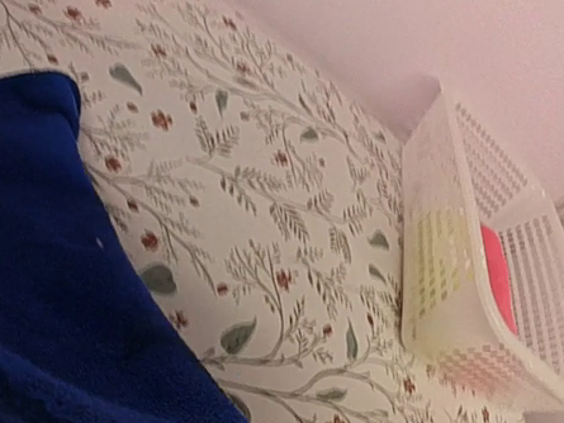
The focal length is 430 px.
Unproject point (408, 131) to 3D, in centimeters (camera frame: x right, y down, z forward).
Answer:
(16.6, -10.6, 54.5)

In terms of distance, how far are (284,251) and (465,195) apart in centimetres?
14.1

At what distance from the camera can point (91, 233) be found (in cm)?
19.9

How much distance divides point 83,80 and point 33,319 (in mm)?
180

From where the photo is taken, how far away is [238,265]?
0.898 feet

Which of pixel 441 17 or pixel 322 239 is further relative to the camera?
pixel 441 17

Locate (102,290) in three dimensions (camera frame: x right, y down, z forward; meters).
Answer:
(-0.082, 0.036, 0.184)

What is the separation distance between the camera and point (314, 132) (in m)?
0.415

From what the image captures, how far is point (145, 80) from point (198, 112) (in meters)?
0.049

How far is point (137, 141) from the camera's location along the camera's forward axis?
27.3cm

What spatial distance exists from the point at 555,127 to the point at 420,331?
0.385m

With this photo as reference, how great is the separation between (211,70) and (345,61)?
0.673 feet

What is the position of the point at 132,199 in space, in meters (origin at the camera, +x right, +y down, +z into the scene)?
(-0.089, -0.008, 0.248)

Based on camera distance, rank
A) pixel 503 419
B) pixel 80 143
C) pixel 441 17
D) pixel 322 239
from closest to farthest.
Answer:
1. pixel 80 143
2. pixel 322 239
3. pixel 503 419
4. pixel 441 17

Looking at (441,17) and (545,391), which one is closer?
(545,391)

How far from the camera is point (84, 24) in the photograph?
0.977 feet

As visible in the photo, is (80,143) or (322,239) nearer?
(80,143)

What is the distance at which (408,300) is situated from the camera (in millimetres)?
339

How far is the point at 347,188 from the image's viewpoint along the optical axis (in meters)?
0.400

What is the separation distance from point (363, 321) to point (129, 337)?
0.196 metres

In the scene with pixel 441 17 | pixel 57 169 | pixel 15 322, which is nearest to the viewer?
pixel 15 322

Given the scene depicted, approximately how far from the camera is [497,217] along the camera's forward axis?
0.558 m

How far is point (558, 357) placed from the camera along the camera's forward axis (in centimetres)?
38.4
